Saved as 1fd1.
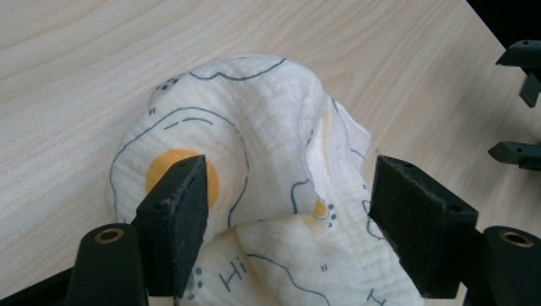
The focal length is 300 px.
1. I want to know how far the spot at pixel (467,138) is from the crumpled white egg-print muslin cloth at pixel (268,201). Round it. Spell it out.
Nine inches
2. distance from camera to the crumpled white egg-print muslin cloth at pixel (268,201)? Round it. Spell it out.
Five inches
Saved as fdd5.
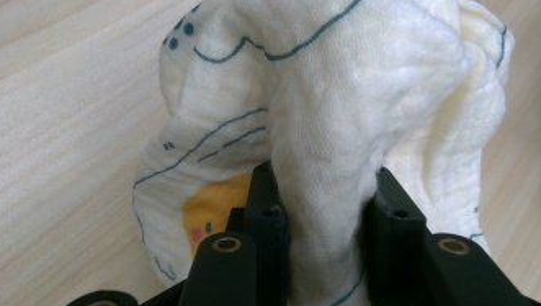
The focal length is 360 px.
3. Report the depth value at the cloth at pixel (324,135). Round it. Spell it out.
Three inches
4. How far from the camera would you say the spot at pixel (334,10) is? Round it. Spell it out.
Three inches
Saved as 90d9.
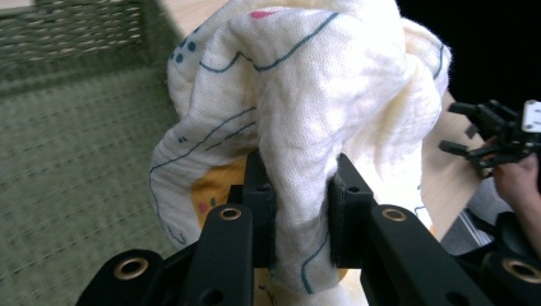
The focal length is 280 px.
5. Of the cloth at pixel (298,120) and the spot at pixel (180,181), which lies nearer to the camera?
The cloth at pixel (298,120)
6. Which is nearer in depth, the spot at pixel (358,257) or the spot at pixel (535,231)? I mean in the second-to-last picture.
The spot at pixel (358,257)
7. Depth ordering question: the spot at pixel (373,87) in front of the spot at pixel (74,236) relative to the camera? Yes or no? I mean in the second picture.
Yes
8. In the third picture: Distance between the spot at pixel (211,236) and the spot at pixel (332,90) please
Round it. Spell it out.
Two inches
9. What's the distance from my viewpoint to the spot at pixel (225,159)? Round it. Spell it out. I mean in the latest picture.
Four inches
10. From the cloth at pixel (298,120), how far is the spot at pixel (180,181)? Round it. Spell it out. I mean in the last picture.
Three inches
